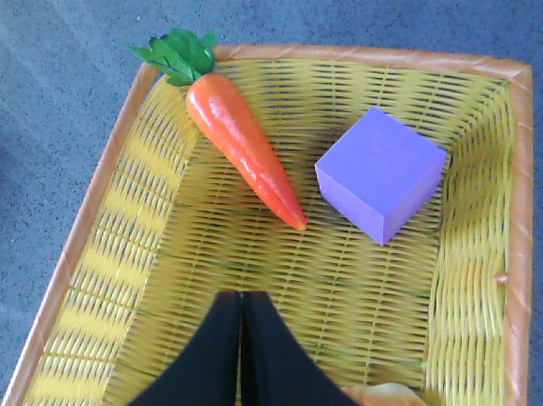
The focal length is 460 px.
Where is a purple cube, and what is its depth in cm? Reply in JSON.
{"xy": [379, 173], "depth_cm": 30.0}
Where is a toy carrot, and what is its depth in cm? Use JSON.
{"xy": [218, 107], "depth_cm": 34.8}
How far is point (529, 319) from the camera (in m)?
0.254
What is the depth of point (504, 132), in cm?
30.9
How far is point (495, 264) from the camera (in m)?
0.280
